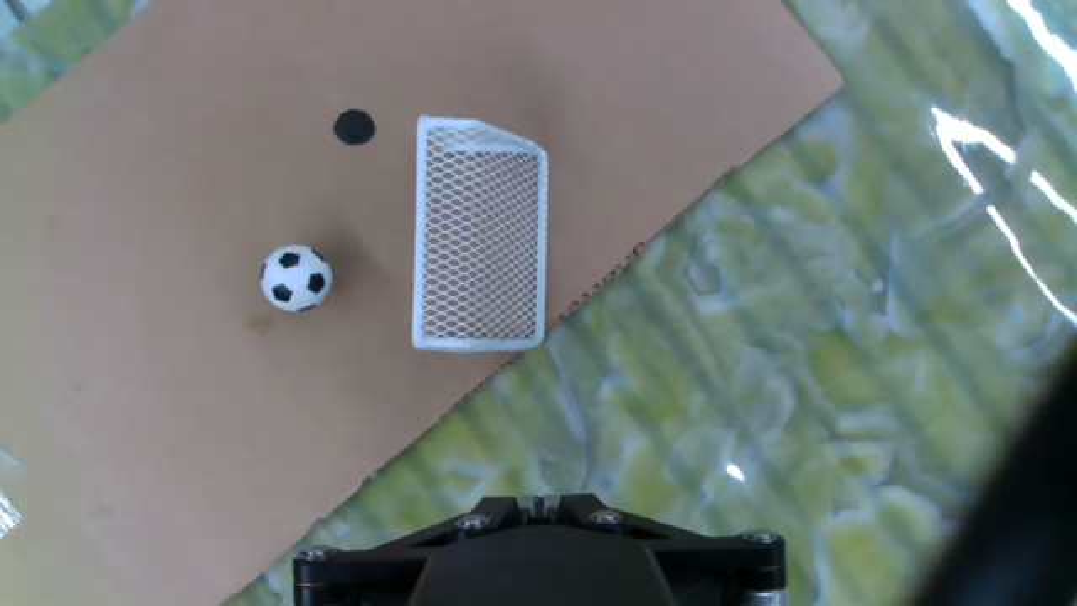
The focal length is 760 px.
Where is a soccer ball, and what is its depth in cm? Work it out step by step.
Pixel: (297, 275)
Endpoints: (297, 246), (297, 312)
Size in the image = 312 - 246 = 66 px
Physical size: about 3.5 cm
Depth = focal length * physical size / size in the image = 760 * 3.5 / 66 = 40.3 cm
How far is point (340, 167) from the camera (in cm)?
43.2
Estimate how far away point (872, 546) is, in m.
0.428
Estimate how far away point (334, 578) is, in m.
0.126
